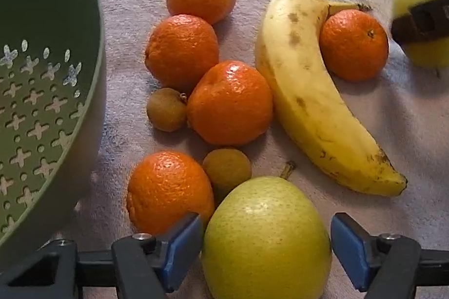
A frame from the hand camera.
The width of the mandarin at [231, 105] is 4.3 centimeters.
From the lens, the mandarin at [231, 105] is about 17.9 centimeters away.
The distance between the lens and the banana is 18.5 centimeters.
The straight-line distance between the mandarin at [231, 105] and the banana at [312, 111] is 4.2 centimeters.
